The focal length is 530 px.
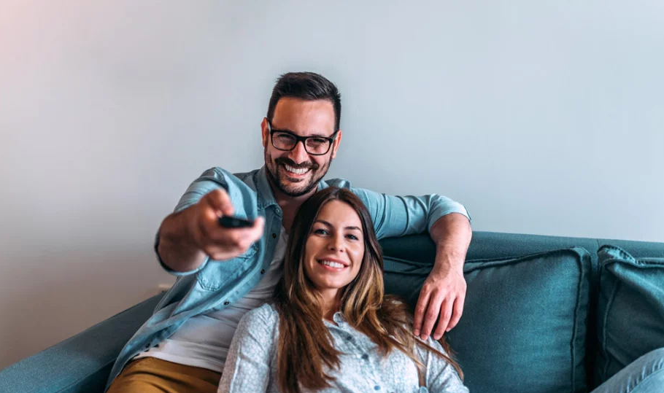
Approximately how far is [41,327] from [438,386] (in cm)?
178

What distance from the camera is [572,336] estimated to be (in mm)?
1286

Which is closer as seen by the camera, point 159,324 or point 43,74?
point 159,324

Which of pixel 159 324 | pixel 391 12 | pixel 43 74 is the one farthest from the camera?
pixel 43 74

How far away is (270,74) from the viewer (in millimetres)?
1857

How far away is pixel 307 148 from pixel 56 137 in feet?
3.84

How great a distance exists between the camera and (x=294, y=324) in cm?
123

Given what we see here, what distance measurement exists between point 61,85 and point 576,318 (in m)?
1.93

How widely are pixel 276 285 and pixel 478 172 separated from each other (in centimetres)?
76

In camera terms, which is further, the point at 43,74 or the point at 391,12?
the point at 43,74

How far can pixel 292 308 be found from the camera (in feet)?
4.17

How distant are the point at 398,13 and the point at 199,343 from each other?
46.3 inches

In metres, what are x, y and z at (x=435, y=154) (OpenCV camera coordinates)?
(0.34, -0.14, 1.75)

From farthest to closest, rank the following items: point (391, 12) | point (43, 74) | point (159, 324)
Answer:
point (43, 74) > point (391, 12) > point (159, 324)

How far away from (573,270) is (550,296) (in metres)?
0.09

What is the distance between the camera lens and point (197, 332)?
54.4 inches

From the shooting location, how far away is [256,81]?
187 centimetres

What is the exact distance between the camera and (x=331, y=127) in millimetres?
1502

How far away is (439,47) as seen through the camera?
5.59ft

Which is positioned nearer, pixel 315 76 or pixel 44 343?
pixel 315 76

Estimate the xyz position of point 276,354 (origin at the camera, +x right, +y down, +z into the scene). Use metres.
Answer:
(-0.12, 0.35, 1.19)

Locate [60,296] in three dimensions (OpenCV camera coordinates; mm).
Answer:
(-1099, 405, 2169)

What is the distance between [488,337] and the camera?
1258mm
